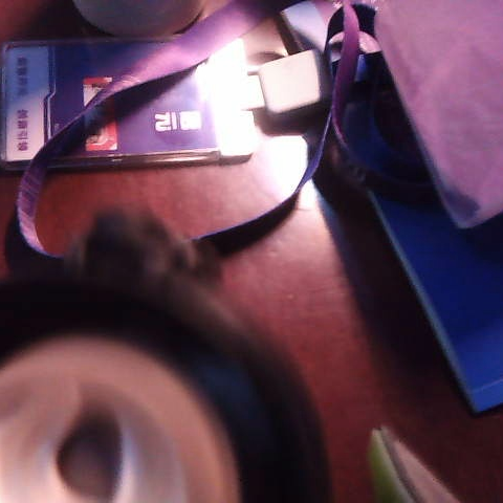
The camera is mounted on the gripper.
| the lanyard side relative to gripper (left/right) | Left. |
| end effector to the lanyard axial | 166 mm. |
